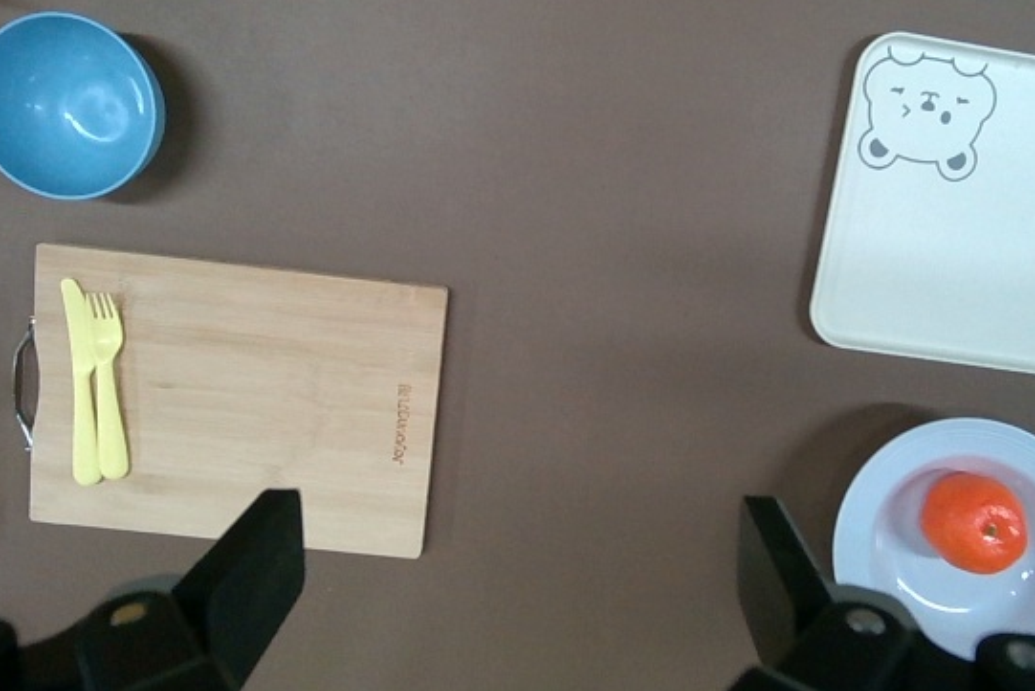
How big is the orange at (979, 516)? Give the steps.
Actual size ≈ 8.0 cm
Opposite edges: (947, 559), (1004, 484)
Size in the image = √((1004 − 947)² + (559 − 484)²) = 94 px
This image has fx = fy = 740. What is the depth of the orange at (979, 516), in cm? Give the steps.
Distance from the camera = focal length × actual size ÷ size in the image = 740 × 8.0 ÷ 94 = 63.0 cm
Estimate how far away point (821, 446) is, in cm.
65.8
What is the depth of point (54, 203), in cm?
59.5
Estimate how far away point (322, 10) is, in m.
0.586
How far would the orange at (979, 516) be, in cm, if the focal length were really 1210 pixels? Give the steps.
Distance from the camera = focal length × actual size ÷ size in the image = 1210 × 8.0 ÷ 94 = 103.0 cm
